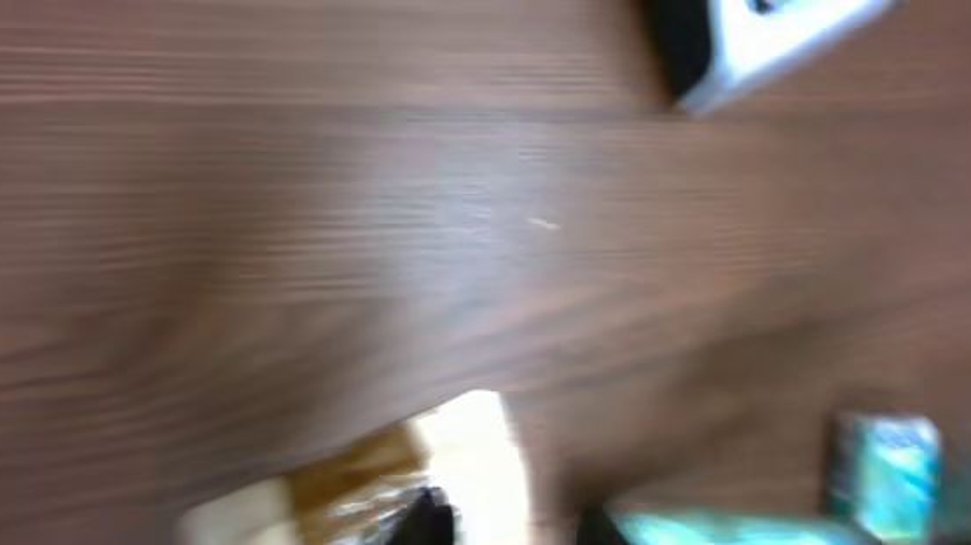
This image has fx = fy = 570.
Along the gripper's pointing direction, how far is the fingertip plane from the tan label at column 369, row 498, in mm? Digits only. 127
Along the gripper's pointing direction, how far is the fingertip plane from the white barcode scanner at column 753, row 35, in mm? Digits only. 187
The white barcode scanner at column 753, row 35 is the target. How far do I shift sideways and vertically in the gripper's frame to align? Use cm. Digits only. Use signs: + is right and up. 10.7, 7.4
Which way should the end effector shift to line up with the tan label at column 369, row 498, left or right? left
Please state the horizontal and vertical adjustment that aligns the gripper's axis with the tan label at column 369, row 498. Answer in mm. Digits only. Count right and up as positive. -57, -119
